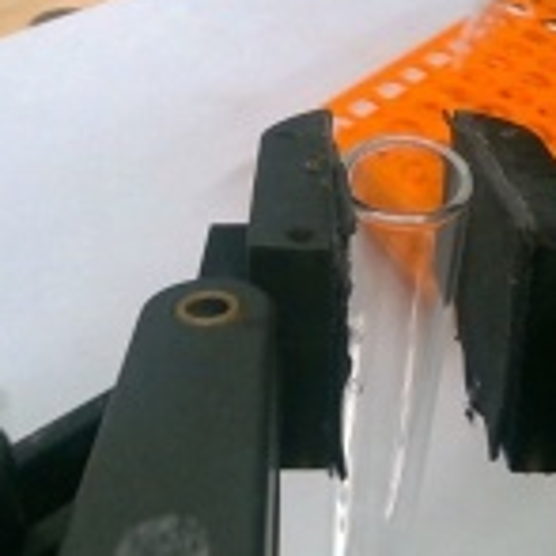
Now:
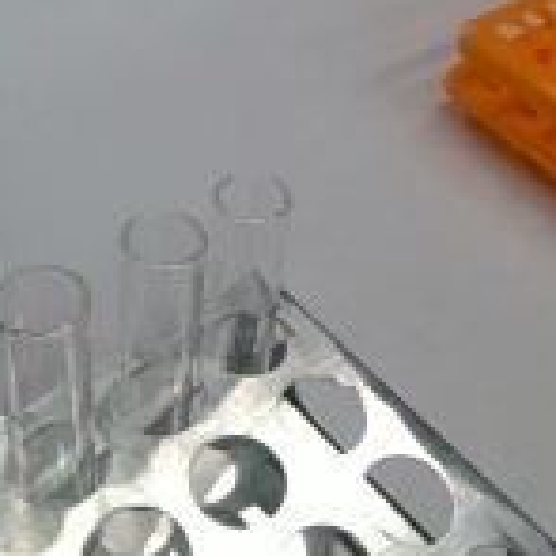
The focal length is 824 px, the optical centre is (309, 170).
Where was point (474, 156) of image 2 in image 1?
hidden
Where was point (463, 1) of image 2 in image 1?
[320, 84]
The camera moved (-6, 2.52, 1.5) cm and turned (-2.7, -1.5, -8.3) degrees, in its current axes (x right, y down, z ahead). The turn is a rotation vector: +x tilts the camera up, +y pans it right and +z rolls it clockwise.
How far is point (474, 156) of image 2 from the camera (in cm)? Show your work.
Same point in image 1: hidden, so can't triangulate
Depth by eye ≈ 36.8 cm
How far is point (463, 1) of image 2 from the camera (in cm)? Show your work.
Same point in image 1: (320, 84)
Lens distortion: small
Corrected for the turn = (320, 84) rotated by (2.7, 1.5, 8.3) degrees = (357, 49)
Disparity in x = 357 - 463 = -106 px
Pixels from centre = 357 - 309 = 48 px
Depth = (focal length · move right - pixels from centre · move ahead) / disparity = (824 · (-6) - 48 · 1.5) / (-106) = (-4944 - 72) / (-106) = -5016 / (-106) = 47.3 cm
